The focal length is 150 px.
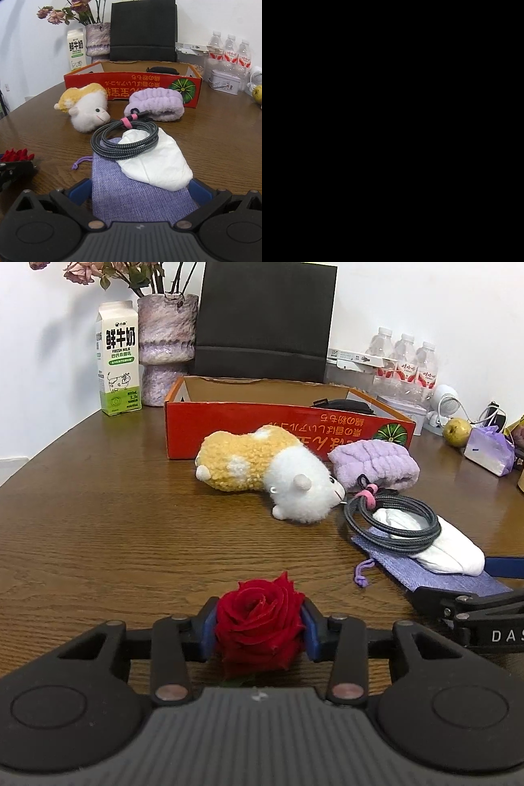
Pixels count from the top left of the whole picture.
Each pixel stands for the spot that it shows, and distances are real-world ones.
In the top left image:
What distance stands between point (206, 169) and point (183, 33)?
0.576 metres

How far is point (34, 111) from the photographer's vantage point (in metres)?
0.350

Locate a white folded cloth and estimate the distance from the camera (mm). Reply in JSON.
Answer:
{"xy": [160, 167], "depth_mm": 144}

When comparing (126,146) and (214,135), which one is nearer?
(126,146)

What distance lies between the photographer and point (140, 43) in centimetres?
48.7

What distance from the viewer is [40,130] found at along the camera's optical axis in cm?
26.2

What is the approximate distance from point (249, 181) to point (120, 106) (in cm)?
27.5

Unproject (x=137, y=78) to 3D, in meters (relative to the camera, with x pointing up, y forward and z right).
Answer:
(0.112, 0.302, 0.012)

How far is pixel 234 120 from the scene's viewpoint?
26.8 centimetres

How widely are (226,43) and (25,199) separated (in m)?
0.690

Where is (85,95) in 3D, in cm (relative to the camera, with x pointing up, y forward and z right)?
(6.6, 25.8, -8.3)

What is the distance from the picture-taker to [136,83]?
1.020 ft

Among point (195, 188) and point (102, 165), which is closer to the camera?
point (195, 188)

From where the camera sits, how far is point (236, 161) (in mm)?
171

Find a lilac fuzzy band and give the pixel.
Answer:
[156, 107]

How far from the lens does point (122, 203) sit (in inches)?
5.12

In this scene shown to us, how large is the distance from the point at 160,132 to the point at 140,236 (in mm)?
148

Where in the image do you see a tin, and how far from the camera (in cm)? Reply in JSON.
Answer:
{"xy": [224, 82], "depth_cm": 41.7}

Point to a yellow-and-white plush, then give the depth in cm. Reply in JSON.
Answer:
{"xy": [87, 115], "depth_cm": 22.0}

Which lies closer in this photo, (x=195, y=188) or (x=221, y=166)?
(x=195, y=188)

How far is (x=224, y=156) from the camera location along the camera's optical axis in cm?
18.1

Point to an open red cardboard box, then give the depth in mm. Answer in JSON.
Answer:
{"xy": [132, 86], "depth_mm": 318}

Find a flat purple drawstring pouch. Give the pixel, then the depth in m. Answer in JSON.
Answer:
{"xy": [120, 193], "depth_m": 0.140}
